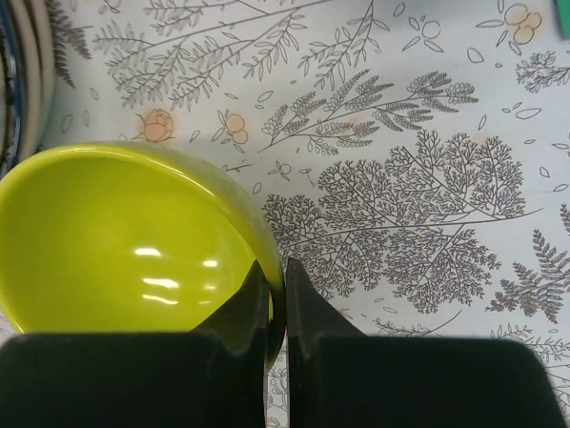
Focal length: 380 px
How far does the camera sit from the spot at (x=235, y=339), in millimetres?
71

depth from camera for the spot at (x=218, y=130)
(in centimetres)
20.4

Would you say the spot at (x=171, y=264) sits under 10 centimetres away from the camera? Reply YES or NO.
NO

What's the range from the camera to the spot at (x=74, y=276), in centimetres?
16.3

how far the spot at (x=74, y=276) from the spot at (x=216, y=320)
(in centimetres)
10.9

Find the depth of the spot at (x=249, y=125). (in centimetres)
20.1

